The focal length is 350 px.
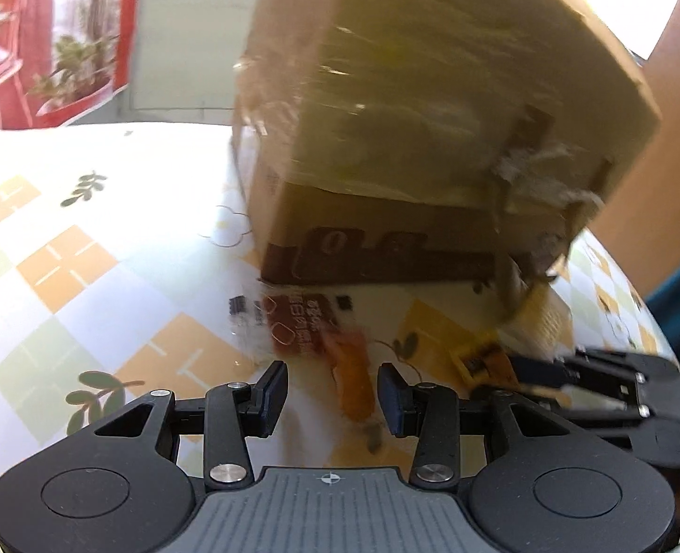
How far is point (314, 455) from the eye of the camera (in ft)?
0.475

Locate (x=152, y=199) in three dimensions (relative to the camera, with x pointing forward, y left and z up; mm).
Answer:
(214, 129, 54)

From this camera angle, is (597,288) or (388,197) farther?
(597,288)

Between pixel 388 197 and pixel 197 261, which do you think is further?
pixel 197 261

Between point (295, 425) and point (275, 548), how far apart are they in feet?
0.380

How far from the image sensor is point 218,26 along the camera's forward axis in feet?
3.515

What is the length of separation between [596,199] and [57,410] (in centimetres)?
35.8

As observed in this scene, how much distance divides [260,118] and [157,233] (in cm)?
9.6

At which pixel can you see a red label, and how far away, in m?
(297,323), 0.187 m

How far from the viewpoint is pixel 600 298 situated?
0.333 meters

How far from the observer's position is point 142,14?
2.931 ft

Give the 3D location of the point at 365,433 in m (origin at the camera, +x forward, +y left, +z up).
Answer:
(0.160, -0.013, -0.077)

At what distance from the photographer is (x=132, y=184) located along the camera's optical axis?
21.6 cm

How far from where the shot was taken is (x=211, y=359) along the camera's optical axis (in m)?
0.159

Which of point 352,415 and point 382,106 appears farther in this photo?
point 352,415

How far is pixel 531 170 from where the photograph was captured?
169 millimetres

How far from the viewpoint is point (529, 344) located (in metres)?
0.230

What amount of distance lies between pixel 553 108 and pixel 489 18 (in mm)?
67
